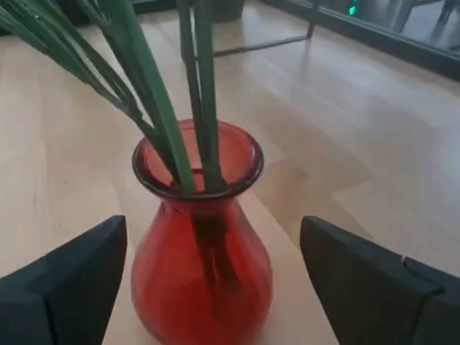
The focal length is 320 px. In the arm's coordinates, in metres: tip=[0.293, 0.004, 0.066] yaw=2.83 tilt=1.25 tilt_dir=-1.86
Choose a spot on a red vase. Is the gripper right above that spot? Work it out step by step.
Red vase: pixel (202, 266)
Where the gripper would land: (220, 231)
Offset right in the picture ≈ -0.007 m
Offset up in the picture ≈ 0.002 m
Picture right, in the arm's axes = (cos(yaw), sin(yaw)) = (cos(2.83), sin(2.83)) = (-0.952, 0.307)
Picture up, in the arm's axes = (-sin(yaw), cos(yaw)) = (-0.307, -0.952)
Move = offset right × picture right + offset up × picture up = -0.007 × (-0.952, 0.307) + 0.002 × (-0.307, -0.952) = (0.006, -0.004) m
Goal = tip + move = (0.293, 0.004) + (0.006, -0.004) = (0.299, 0.000) m
Length of the move = √(0.006² + (-0.004)²) = 0.007 m
Lined up (within 0.02 m)? 0.007 < 0.02, so yes
